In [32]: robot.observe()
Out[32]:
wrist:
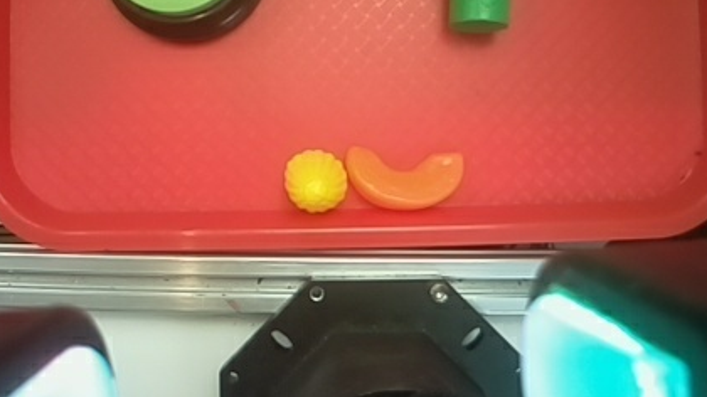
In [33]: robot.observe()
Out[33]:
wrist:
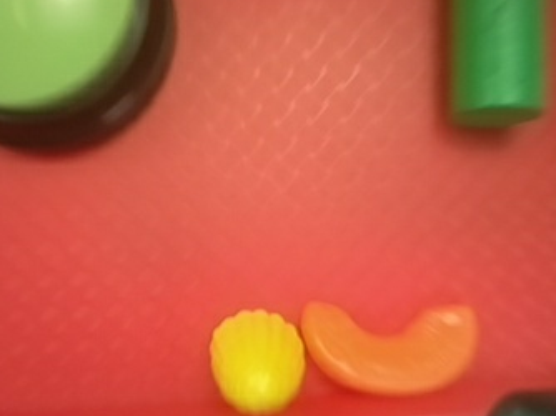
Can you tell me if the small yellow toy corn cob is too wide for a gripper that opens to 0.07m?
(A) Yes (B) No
B
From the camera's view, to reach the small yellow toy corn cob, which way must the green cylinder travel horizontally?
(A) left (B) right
A
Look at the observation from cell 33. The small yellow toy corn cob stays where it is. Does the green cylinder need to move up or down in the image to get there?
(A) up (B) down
B
